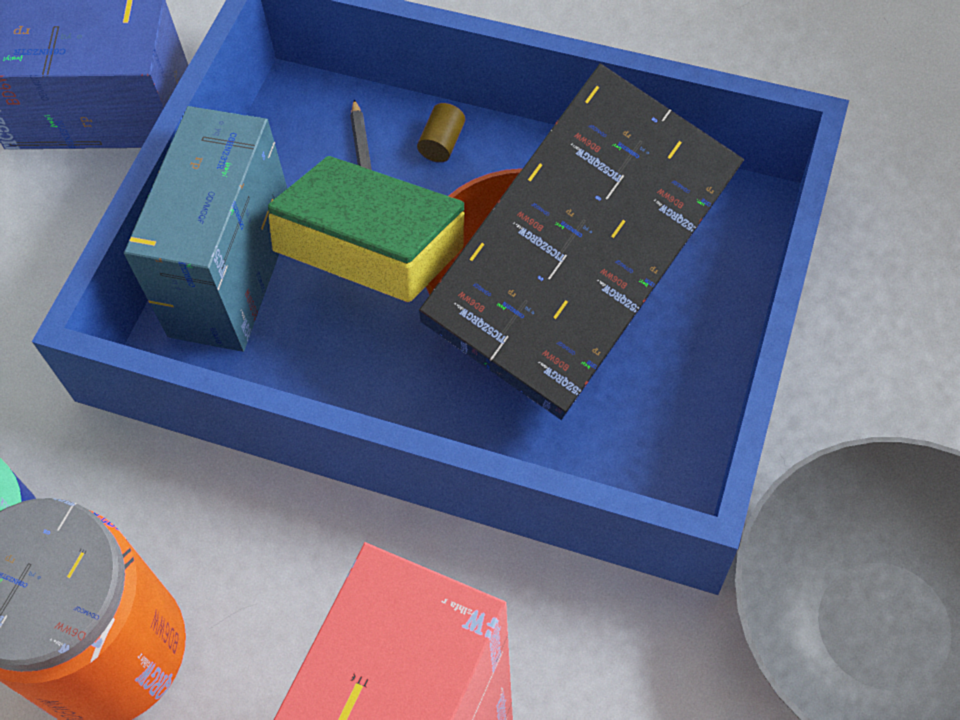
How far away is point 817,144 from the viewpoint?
74.5cm

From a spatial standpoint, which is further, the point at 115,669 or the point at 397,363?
the point at 397,363

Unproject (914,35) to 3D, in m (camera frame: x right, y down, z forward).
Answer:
(0.305, -0.228, 0.880)

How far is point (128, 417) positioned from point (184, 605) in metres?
0.126

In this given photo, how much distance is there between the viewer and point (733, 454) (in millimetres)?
661

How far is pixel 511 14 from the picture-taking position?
0.903 metres

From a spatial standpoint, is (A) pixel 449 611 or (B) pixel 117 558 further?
(B) pixel 117 558

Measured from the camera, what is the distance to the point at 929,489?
2.252 ft

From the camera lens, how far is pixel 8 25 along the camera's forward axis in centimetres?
81.5

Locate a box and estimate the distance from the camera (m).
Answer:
(210, 229), 0.702 m

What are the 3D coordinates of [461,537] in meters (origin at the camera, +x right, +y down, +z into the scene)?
(-0.011, 0.101, 0.715)

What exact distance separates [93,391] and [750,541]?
0.386m

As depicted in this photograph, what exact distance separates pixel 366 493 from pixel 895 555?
11.81 inches

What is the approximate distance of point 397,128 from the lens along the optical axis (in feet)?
2.801

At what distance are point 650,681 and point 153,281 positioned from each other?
14.02 inches

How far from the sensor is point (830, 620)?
2.234ft

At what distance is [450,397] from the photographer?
75.5 cm

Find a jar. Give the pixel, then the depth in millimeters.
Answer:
(82, 615), 574 millimeters

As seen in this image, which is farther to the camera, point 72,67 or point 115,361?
point 72,67
